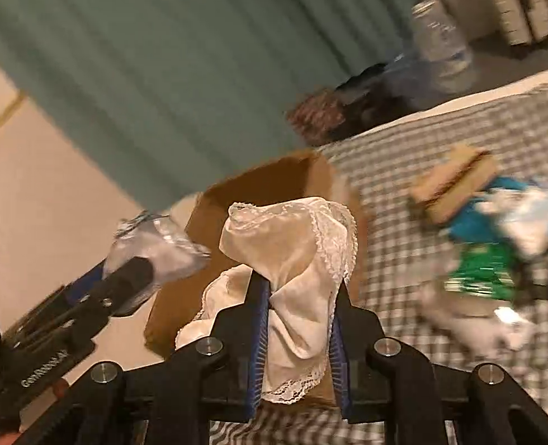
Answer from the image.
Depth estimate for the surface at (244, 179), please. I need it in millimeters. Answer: About 454 millimeters from the camera.
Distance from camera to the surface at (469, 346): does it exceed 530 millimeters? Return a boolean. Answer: False
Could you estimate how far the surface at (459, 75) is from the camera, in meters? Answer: Depth: 1.267 meters.
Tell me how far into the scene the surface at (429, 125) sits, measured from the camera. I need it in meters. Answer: Close to 0.466 meters.
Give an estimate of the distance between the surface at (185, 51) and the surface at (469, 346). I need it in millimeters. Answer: About 1323 millimeters.
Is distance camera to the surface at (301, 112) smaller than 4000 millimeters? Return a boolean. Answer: True
